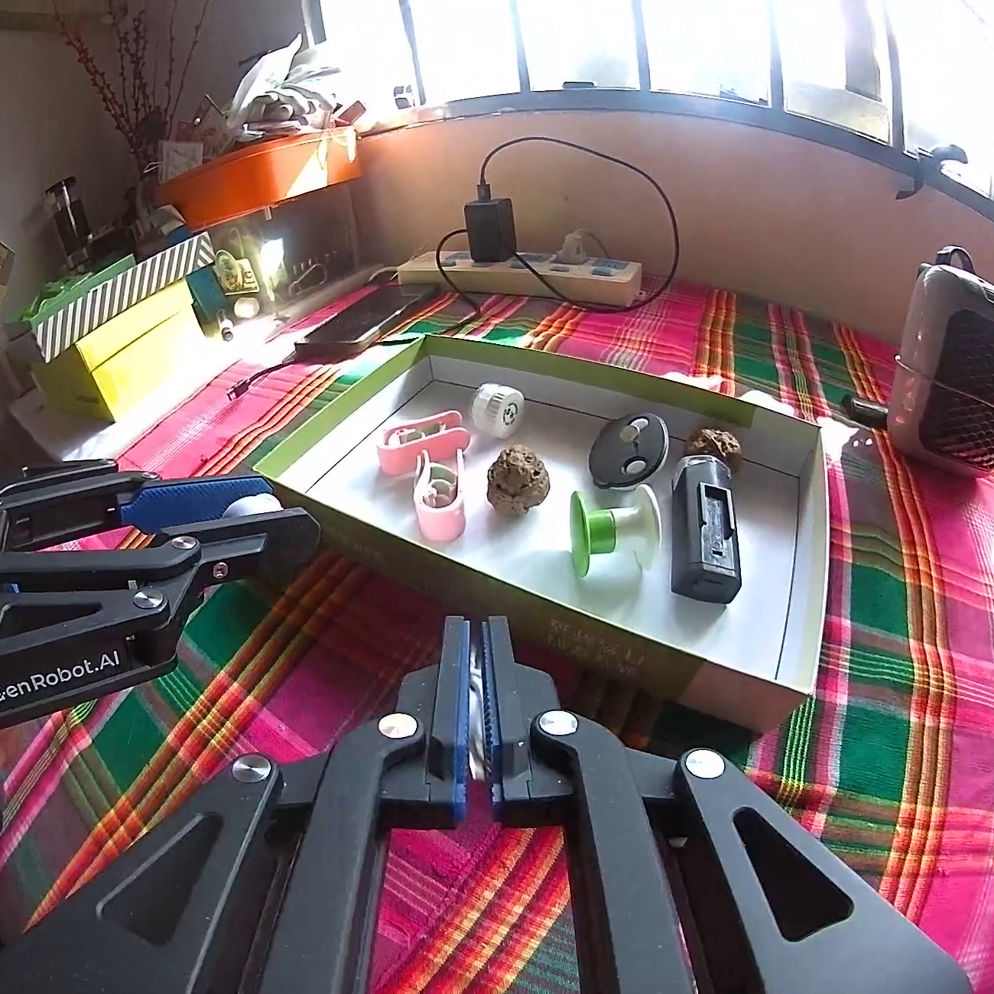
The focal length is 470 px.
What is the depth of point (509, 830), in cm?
12.1
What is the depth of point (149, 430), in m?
0.340
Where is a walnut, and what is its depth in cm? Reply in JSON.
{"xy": [520, 485], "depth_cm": 19.4}
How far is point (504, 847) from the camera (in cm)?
11.7
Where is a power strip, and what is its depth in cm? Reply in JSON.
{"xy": [601, 280], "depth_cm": 37.3}
